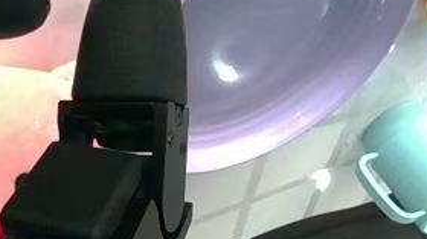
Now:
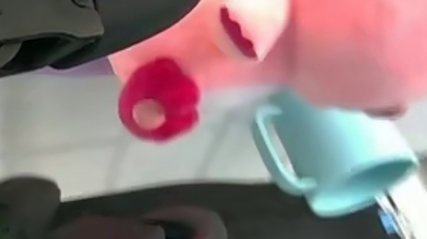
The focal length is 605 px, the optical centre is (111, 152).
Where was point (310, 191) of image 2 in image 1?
[419, 218]
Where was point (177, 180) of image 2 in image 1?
[288, 221]
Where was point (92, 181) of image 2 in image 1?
[223, 238]
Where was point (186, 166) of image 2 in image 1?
[296, 210]
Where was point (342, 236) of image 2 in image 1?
out of view
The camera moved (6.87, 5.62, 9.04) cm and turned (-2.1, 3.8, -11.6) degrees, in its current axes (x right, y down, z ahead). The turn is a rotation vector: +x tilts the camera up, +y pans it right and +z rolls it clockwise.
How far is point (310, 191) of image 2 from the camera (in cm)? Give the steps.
In image 1: (419, 218)
Lens distortion: too large to triangulate
Depth ≈ 40.5 cm
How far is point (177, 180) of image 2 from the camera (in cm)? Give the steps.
In image 1: (288, 221)
Lens distortion: small
Without the rotation = (288, 221) rotated by (2.1, -3.8, 11.6) degrees = (230, 227)
Parallax in x = 230 − 177 = 53 px
Pixels from centre = 230 − 111 = 119 px
Depth = (focal length × move right − pixels from centre × move ahead) ÷ parallax = (605 × 6.87 − 119 × 9.04) ÷ 53 = (4156.35 − 1075.76) ÷ 53 = 3080.59 ÷ 53 = 58.1 cm
